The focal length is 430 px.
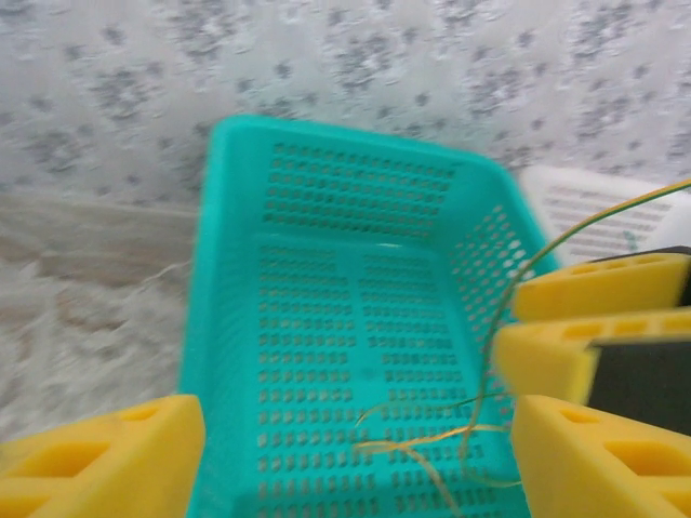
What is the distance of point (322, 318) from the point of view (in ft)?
1.168

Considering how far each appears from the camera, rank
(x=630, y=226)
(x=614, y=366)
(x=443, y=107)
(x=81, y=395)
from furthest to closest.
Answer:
(x=630, y=226) → (x=443, y=107) → (x=81, y=395) → (x=614, y=366)

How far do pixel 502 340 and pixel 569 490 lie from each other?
0.225ft

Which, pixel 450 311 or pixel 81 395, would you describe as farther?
pixel 450 311

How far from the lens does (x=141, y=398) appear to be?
283 millimetres

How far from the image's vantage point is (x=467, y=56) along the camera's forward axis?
326 millimetres

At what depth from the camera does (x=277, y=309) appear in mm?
350

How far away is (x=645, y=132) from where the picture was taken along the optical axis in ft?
1.319

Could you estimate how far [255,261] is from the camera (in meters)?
0.374

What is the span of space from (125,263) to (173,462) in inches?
11.95

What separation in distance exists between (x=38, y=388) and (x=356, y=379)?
21.3 centimetres

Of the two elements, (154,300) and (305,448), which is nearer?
(305,448)

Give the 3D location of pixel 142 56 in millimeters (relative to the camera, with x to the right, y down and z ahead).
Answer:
(-145, -144, 302)

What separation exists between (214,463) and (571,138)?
40.1 centimetres

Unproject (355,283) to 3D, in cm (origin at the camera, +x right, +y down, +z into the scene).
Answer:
(0.9, 2.3, 38.8)

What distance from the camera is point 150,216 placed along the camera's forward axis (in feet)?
1.254

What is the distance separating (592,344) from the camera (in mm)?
110

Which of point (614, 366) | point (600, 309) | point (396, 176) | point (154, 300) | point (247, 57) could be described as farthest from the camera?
point (396, 176)

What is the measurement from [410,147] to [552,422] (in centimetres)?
32.0

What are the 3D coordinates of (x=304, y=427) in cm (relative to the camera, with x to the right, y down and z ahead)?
(-2.9, 11.7, 29.5)

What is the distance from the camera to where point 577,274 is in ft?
0.562

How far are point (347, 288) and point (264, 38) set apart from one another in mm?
209

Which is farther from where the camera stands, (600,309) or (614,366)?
(600,309)
